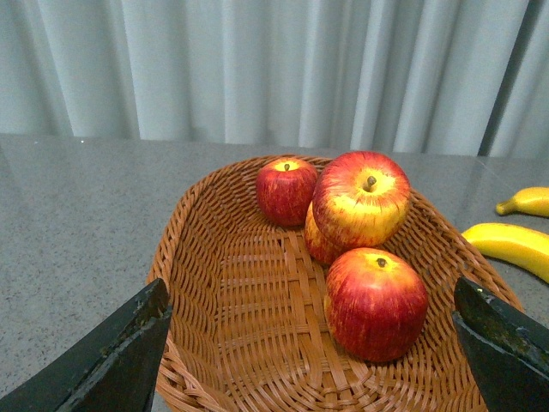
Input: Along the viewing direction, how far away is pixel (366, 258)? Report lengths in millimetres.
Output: 232 mm
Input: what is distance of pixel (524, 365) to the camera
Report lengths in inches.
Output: 2.9 in
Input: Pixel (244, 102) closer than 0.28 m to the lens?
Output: No
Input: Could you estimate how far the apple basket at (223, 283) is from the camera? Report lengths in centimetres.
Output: 29.9 cm
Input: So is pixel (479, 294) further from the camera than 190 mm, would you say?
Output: No
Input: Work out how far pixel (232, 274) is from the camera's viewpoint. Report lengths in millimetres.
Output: 311 mm
